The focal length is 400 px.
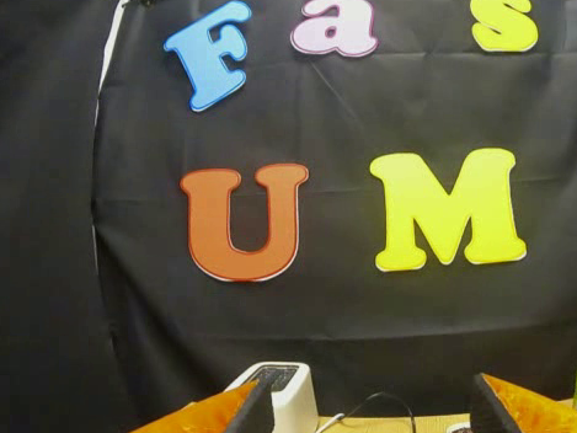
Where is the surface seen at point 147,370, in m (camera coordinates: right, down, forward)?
(-0.378, 0.430, 0.882)

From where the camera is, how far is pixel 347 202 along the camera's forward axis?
33.45 inches

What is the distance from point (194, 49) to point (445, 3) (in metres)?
0.684

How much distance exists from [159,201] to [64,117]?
35.5 cm

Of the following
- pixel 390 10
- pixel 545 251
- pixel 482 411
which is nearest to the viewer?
pixel 482 411

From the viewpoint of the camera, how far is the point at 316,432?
2.191ft

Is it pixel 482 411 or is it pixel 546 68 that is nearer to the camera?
pixel 482 411

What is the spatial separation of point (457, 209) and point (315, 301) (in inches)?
15.33

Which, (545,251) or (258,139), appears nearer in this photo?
(545,251)

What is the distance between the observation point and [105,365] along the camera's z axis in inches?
32.26

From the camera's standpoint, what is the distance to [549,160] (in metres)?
0.742

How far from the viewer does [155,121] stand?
3.167 feet

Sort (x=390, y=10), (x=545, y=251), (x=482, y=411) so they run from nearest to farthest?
(x=482, y=411) < (x=545, y=251) < (x=390, y=10)

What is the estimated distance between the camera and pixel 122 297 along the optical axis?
35.76 inches

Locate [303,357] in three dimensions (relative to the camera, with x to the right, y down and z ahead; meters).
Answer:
(0.021, 0.361, 0.843)

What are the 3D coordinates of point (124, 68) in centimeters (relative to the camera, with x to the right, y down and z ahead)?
(-49.9, -47.0, 100.0)

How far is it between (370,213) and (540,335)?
498 millimetres

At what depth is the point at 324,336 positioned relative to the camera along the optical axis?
841 millimetres

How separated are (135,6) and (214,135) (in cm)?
62.8

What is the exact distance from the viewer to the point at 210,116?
3.090ft

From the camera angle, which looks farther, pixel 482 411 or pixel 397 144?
pixel 397 144

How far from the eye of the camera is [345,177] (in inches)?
33.69

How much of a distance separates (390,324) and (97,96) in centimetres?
99.9
